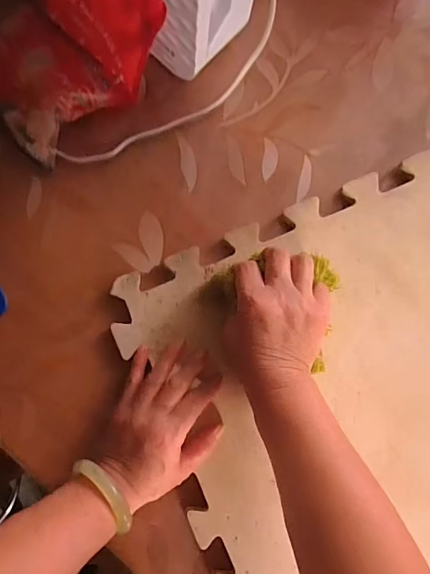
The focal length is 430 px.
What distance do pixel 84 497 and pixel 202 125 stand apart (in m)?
0.37

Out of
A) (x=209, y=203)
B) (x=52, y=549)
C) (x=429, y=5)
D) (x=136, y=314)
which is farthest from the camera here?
(x=429, y=5)

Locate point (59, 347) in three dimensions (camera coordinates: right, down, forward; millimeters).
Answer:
(-152, 59, 399)

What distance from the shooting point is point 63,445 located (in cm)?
37.6

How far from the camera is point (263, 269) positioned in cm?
38.1

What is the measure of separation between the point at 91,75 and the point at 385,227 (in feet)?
1.05

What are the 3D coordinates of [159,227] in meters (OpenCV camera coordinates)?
(-0.058, -0.058, 0.439)

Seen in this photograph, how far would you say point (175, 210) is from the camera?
17.50 inches

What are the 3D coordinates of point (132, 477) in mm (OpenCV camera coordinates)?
(-70, 161, 337)

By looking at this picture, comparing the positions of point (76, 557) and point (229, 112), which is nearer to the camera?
point (76, 557)

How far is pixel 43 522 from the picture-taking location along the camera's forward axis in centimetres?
29.5

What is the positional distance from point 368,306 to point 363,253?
5.2 centimetres

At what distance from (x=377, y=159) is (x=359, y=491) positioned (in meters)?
0.33

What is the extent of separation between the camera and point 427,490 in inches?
15.89

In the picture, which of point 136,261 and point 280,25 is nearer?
point 136,261

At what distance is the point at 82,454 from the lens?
1.231 ft

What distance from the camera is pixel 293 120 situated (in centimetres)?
47.7

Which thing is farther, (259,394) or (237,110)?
(237,110)

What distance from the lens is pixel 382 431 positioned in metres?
0.41

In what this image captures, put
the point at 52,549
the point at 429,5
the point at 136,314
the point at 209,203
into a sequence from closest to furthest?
the point at 52,549
the point at 136,314
the point at 209,203
the point at 429,5

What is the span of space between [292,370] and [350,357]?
100 mm

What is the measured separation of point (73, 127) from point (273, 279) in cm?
24.8

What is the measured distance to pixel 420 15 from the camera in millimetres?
510
